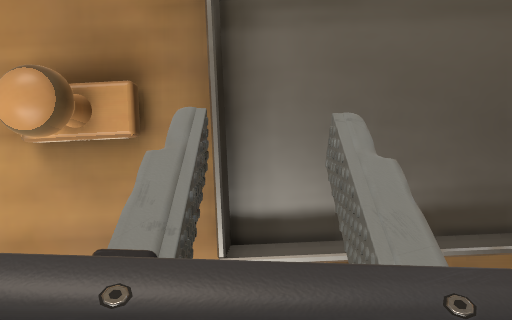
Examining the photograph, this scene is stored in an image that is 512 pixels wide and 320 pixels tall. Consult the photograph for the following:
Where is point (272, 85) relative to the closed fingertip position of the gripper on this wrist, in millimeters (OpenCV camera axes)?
(5, -33, 102)

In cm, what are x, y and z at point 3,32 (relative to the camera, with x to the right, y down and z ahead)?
(-14.3, -7.2, 27.3)

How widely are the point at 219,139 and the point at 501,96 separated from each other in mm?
156

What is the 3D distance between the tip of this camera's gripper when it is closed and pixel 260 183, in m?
0.105

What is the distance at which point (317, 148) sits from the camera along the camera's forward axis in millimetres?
265

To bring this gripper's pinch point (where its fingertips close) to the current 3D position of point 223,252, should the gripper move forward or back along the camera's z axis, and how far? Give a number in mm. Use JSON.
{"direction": "forward", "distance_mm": 67}

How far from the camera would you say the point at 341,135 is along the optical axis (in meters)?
0.145

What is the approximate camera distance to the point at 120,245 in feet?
0.322

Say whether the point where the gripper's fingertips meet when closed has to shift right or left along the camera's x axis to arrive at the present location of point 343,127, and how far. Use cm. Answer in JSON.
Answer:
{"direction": "right", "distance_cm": 2.3}

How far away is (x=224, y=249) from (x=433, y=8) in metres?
0.171

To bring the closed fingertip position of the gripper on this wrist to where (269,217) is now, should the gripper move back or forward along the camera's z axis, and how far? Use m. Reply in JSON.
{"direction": "forward", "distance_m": 0.103}

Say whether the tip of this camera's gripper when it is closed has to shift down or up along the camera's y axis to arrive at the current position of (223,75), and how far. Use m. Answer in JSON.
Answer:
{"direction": "up", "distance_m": 0.039}

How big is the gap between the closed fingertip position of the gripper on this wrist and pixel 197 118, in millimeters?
26

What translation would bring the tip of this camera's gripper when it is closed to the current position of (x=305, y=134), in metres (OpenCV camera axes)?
(0.023, -0.006, 0.102)

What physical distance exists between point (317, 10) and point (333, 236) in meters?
0.124

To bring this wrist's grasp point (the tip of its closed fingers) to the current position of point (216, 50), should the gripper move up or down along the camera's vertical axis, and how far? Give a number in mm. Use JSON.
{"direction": "up", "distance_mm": 45}

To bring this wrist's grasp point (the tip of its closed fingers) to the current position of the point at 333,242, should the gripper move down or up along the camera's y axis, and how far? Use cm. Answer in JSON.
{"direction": "down", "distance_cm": 5.2}

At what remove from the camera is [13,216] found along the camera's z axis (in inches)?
10.79

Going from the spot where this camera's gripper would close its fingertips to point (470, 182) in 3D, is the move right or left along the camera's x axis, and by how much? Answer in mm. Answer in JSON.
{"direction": "right", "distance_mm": 113}

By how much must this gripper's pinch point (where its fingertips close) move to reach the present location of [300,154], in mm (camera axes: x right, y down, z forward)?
(20, 5, 102)
